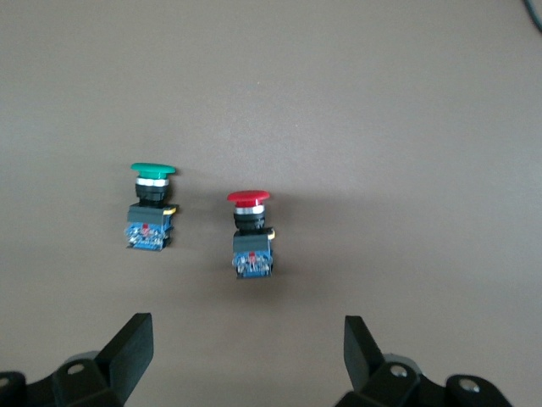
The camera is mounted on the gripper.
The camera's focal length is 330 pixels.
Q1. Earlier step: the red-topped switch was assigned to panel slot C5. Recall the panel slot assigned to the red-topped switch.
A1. Slot C5

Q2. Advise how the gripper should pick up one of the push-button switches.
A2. Grip it gently around the body and avoid pressing the cap or squeezing the terminals hard.

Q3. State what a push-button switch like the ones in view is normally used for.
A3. It is pressed by hand to start, stop or otherwise control a machine or electrical circuit.

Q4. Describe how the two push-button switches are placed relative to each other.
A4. The green-topped switch is to the left of the red-topped one.

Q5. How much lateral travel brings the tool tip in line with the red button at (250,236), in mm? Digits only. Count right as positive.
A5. -9

